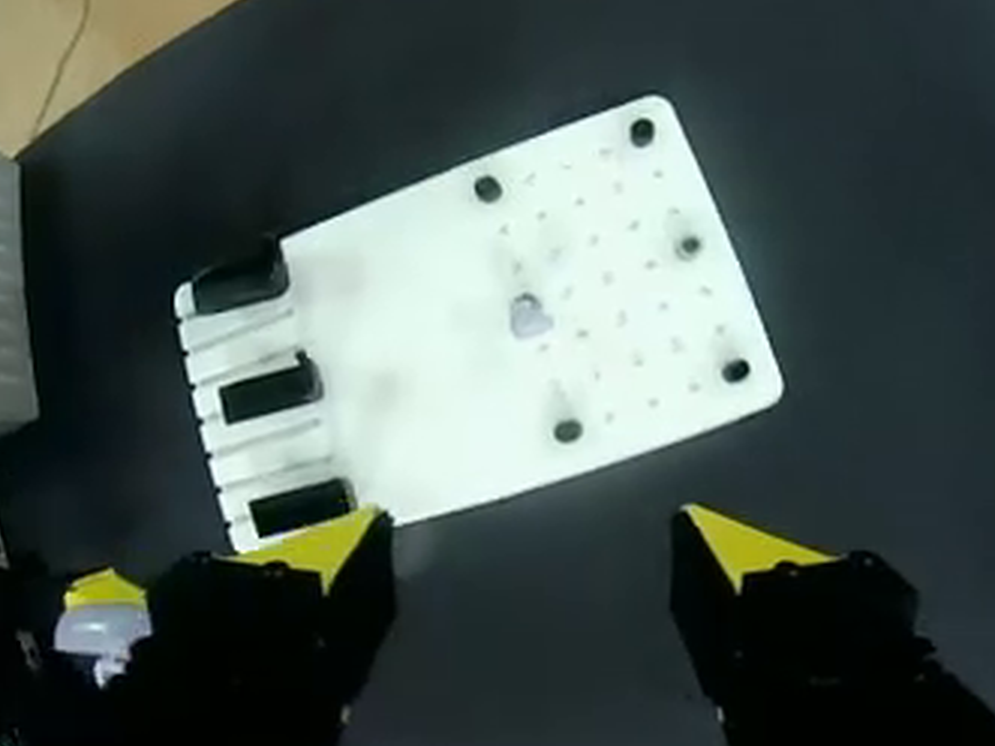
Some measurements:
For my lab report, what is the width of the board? 160 mm
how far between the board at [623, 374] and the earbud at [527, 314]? 54 mm
